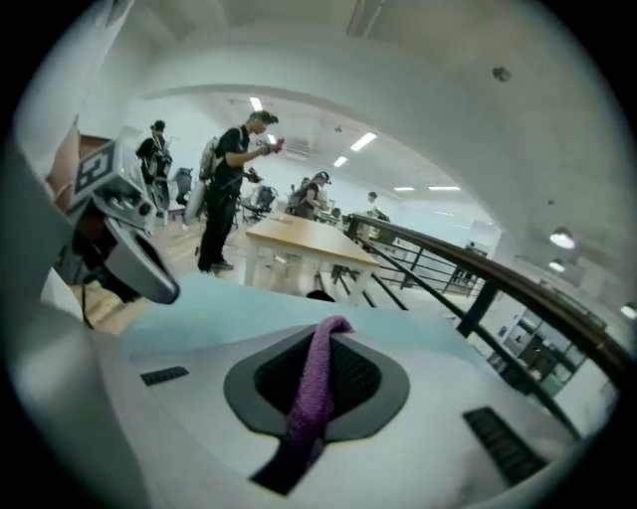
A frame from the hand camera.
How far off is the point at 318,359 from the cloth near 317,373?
8 mm.

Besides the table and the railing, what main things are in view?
People, a fuzzy purple strip, ceiling lights, chairs.

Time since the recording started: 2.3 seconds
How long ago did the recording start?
The recording started 2.3 seconds ago.

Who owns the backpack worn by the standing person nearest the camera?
Can't tell from the photo.

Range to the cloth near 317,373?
72 mm.

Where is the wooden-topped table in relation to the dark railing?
Next to it, on the left.

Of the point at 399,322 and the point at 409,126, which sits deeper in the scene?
The point at 409,126.

